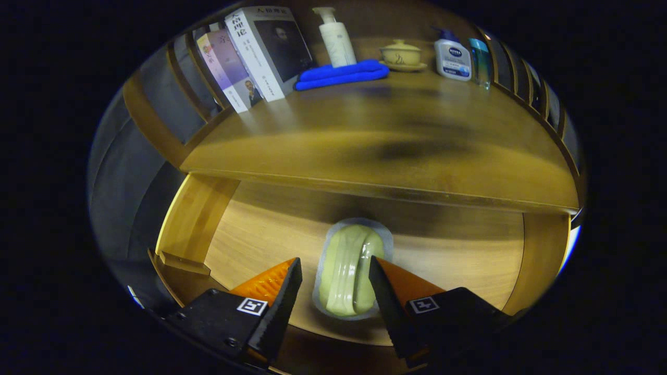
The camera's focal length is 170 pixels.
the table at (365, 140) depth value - 107 mm
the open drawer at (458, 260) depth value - 146 mm
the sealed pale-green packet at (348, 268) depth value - 140 mm
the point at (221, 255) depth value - 222 mm
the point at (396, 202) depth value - 205 mm
